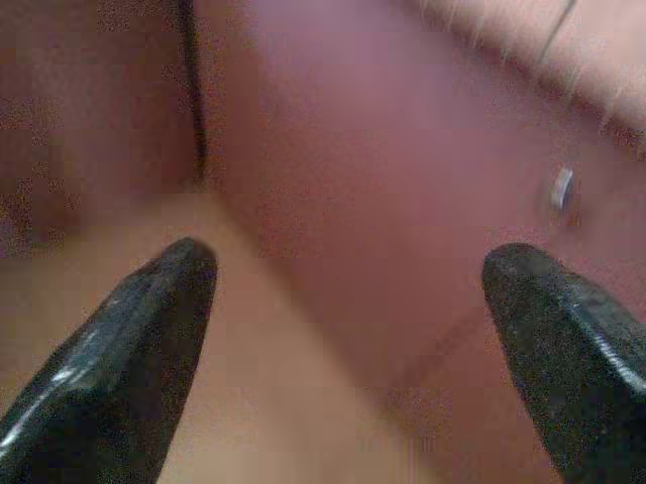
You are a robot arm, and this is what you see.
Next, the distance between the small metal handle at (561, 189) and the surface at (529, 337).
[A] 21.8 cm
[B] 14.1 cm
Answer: A
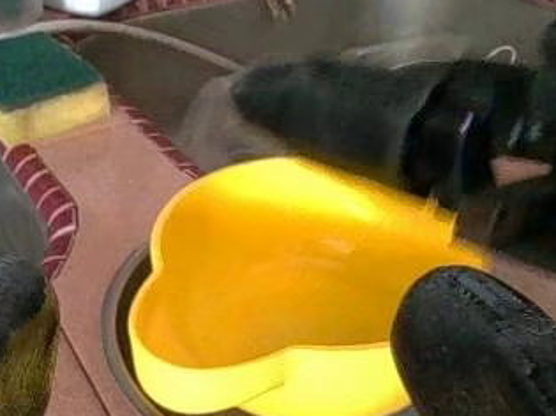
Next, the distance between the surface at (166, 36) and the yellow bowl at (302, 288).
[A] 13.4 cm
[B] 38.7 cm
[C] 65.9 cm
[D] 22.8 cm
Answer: B
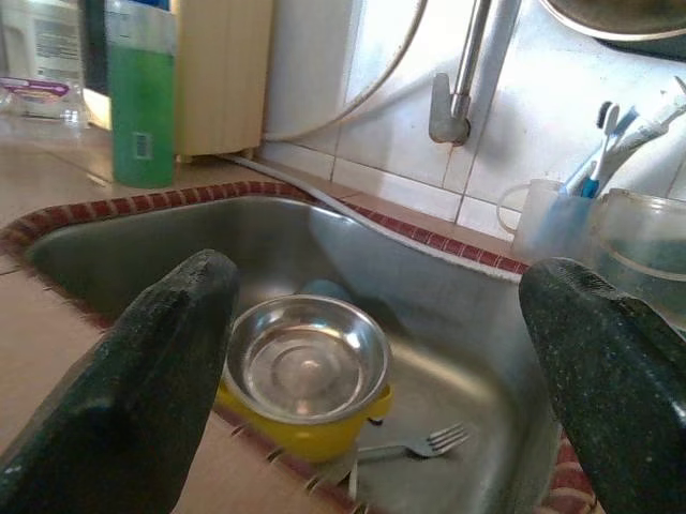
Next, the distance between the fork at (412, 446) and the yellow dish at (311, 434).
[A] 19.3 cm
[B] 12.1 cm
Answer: B
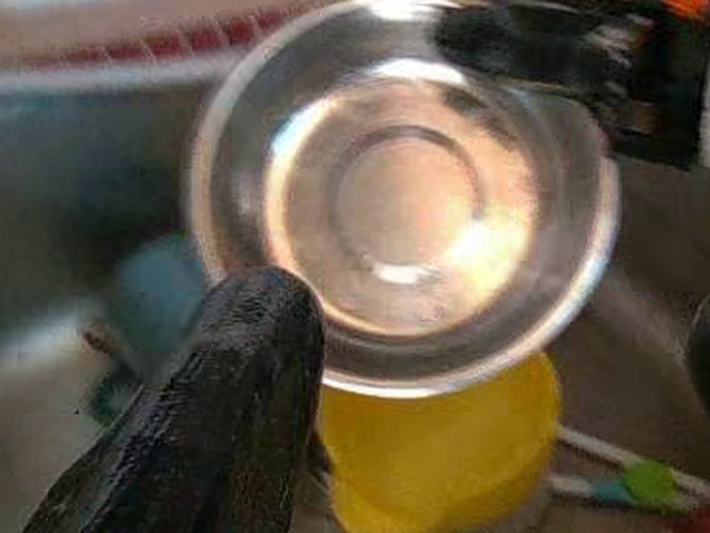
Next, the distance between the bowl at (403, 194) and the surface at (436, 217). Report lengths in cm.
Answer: 1.5 cm.
